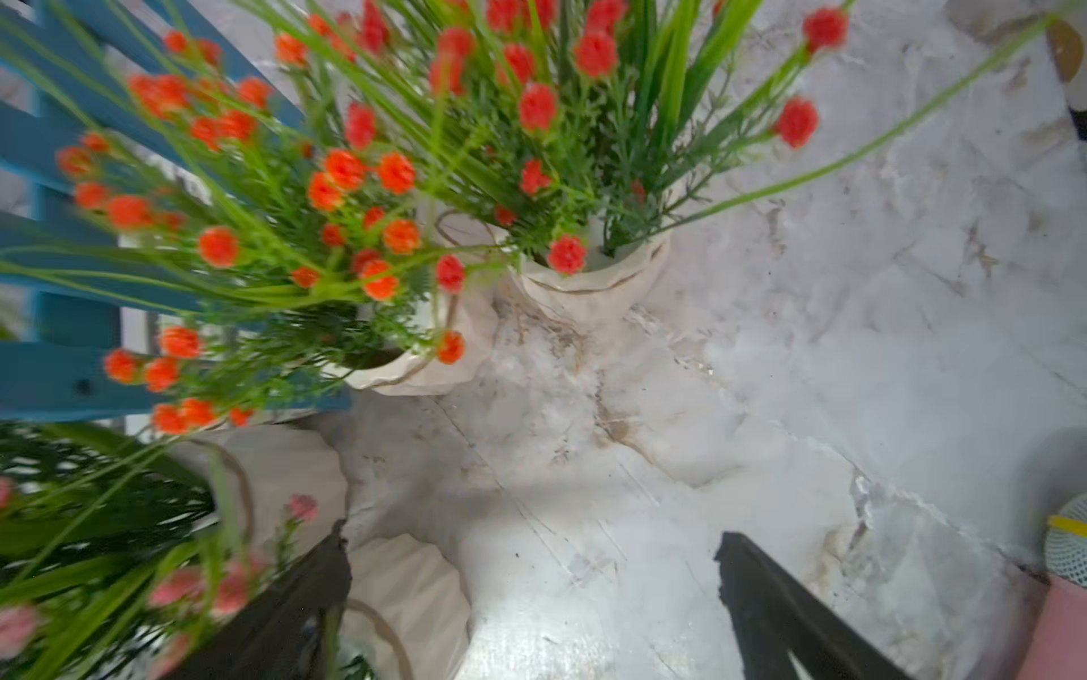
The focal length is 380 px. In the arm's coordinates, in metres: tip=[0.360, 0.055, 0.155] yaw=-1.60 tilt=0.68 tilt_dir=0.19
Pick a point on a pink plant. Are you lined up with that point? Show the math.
Pink plant: at (183, 586)
Going straight down, the gripper lands at: (577, 475)
Gap right in the picture ≈ -0.104 m
Gap up in the picture ≈ -0.015 m
Picture right, in the arm's axes = (cos(yaw), sin(yaw)) = (cos(-1.60), sin(-1.60)) = (-0.029, -1.000)
Picture up, in the arm's axes = (-sin(yaw), cos(yaw)) = (1.000, -0.029)
Move = gap right × picture right + gap up × picture up = -0.104 × (-0.029, -1.000) + (-0.015) × (1.000, -0.029) = (-0.012, 0.104) m
Target = tip + move = (0.360, 0.055) + (-0.012, 0.104) = (0.348, 0.159) m
Length of the move = √((-0.012)² + 0.104²) = 0.105 m
Lined up (within 0.02 m)? 0.105 ≥ 0.02, so no
